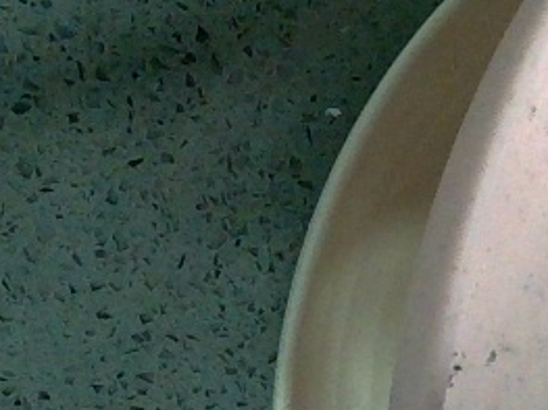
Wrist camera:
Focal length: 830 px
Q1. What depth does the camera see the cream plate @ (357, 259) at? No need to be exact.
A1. Roughly 5 inches.

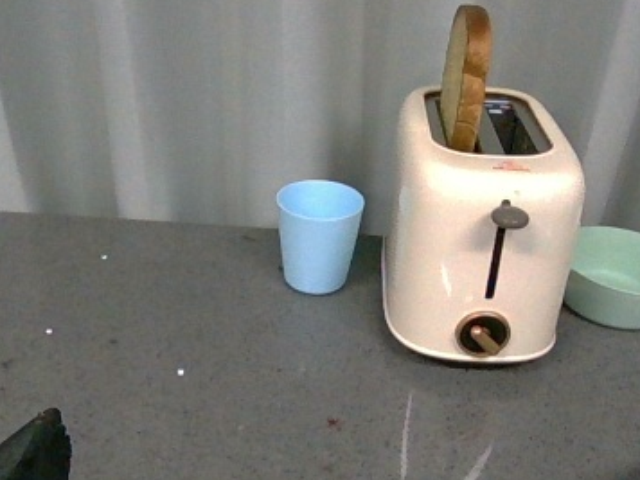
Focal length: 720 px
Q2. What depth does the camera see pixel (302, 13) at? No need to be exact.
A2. Roughly 25 inches.

